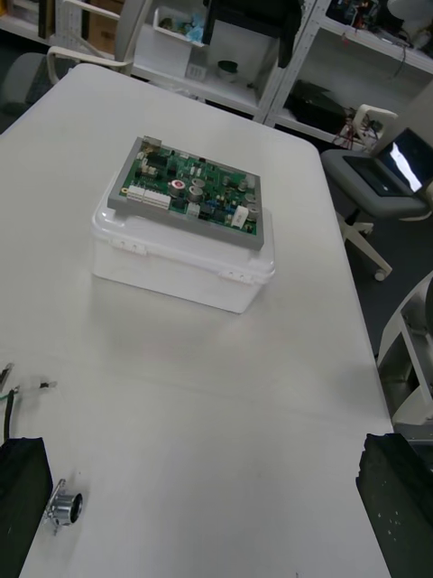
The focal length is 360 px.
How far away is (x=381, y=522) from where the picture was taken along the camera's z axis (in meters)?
0.092

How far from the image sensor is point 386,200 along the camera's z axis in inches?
61.29

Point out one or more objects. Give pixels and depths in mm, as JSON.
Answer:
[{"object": "socket", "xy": [66, 507], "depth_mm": 304}]

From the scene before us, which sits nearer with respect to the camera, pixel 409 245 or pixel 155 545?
pixel 155 545

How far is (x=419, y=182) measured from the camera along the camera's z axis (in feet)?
5.408

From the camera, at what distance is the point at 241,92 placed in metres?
2.625

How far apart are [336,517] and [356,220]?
5.483 ft

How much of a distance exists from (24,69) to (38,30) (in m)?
1.263

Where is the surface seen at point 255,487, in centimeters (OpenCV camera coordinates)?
(4.7, 22.1, 38.9)

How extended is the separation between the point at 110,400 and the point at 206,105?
924 mm

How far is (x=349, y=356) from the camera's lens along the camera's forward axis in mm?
561

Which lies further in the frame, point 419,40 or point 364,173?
point 419,40

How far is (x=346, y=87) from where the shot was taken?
2.730 meters

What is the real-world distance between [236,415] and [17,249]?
1.236 ft

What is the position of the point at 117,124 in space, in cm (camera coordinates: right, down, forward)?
(-21.9, -37.3, 80.3)

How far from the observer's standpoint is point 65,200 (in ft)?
1.930

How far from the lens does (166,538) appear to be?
13.14 inches

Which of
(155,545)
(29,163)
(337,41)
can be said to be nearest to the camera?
(155,545)
